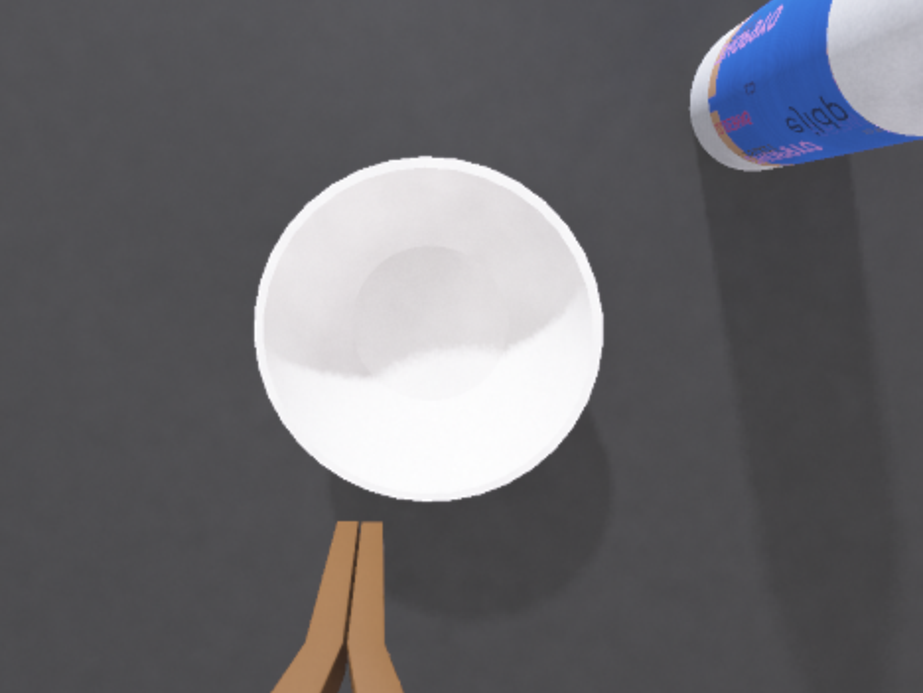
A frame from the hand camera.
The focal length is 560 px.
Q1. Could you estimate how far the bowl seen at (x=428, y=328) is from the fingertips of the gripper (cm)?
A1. I estimate 11.2 cm.

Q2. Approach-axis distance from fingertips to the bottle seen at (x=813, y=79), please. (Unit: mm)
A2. I'd say 68 mm.

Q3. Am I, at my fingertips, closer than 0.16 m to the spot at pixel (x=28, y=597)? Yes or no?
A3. No

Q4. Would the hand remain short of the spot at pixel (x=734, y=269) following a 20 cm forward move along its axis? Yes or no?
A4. No

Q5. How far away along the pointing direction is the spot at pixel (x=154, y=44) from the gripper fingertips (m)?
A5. 0.154 m more.

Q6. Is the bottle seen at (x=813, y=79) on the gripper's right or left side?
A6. Right, no doubt.

